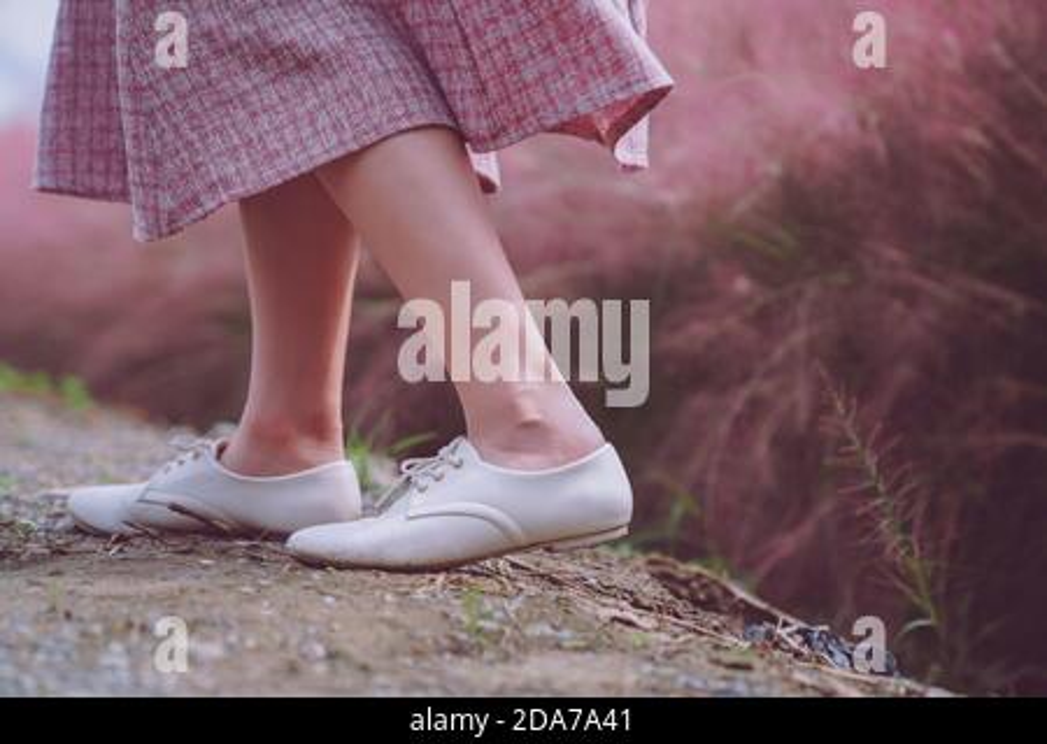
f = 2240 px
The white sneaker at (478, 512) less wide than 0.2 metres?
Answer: Yes.
